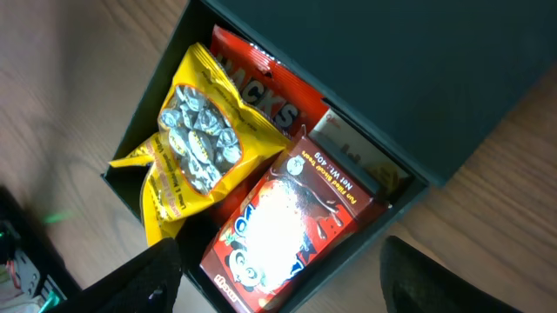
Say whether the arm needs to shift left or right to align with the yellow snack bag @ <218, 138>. left
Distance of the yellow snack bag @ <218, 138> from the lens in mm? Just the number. 215
